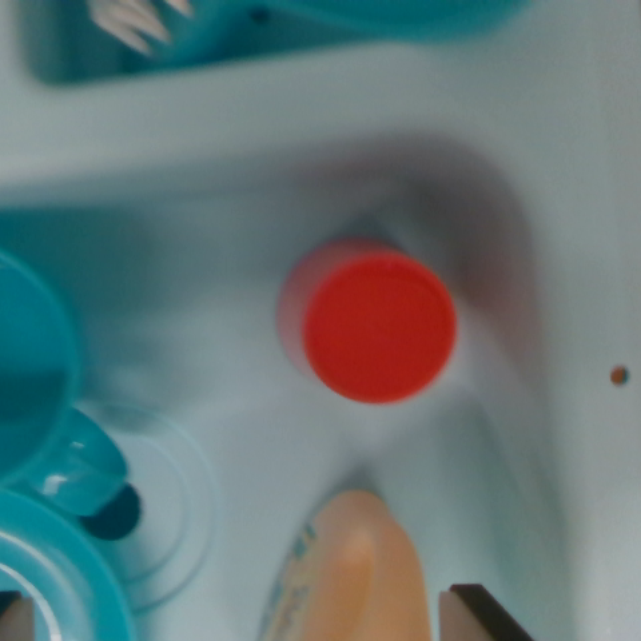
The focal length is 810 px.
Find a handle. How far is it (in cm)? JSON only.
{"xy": [82, 473], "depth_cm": 18.6}
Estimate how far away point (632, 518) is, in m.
0.158
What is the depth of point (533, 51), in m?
0.149
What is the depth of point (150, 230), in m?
0.213
